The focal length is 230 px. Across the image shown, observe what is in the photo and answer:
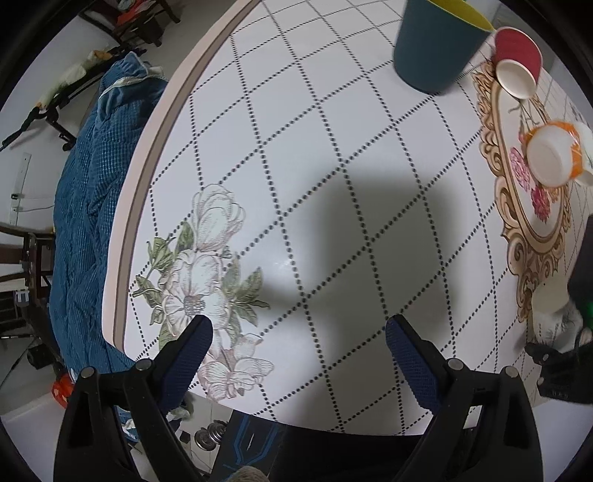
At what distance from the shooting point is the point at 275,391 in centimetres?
17.0

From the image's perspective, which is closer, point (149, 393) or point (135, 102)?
point (149, 393)

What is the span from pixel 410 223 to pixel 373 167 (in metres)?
0.052

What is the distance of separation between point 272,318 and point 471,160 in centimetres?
22.8

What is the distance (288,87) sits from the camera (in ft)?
0.555

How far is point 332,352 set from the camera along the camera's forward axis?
0.166 meters

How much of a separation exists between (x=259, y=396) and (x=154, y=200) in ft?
0.677

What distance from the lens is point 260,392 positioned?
0.171 m

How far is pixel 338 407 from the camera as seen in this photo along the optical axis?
16.4cm

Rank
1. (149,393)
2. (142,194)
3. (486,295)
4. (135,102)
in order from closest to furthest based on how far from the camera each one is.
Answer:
(149,393)
(486,295)
(142,194)
(135,102)

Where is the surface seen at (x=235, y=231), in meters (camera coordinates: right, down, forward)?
(-0.050, -0.016, 0.174)

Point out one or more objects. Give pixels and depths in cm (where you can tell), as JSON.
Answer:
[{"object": "blue quilt", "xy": [85, 208]}, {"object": "table", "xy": [334, 148], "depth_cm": 16.6}, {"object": "orange-and-white cup", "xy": [552, 156]}, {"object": "teal cup", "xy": [434, 45]}, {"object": "red cup", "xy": [517, 59]}, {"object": "gold oval ornament", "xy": [519, 208]}]

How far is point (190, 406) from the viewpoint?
956mm

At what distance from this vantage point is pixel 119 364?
1.930 ft

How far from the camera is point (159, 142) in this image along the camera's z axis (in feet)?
0.596

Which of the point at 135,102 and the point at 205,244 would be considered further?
the point at 135,102

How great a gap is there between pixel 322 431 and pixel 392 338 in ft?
0.472

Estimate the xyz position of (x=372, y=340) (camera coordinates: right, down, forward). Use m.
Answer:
(0.058, 0.070, 0.163)
